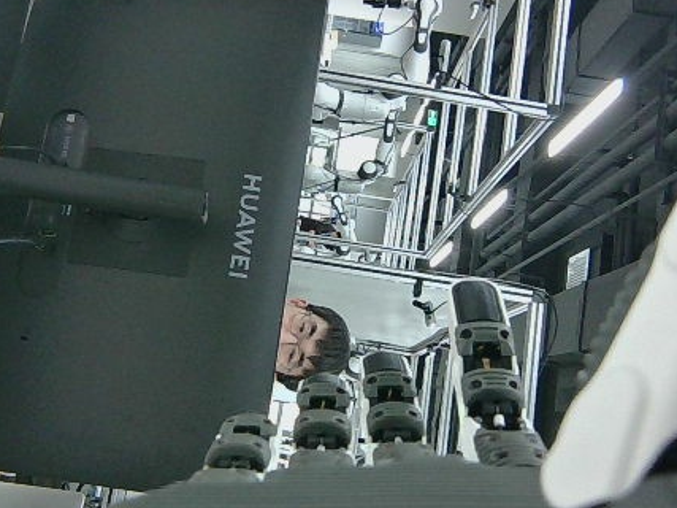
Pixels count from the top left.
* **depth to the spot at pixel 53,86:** 76.3 cm.
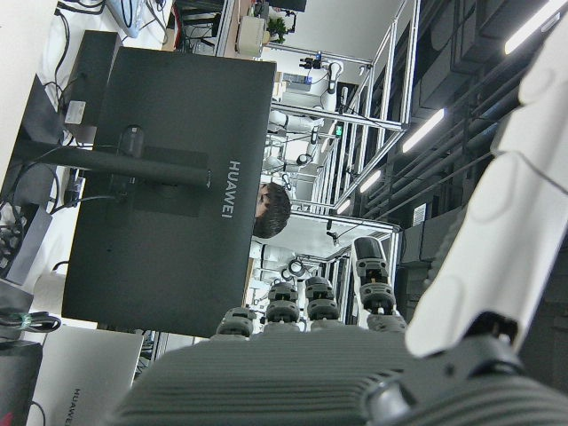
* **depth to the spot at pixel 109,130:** 76.9 cm.
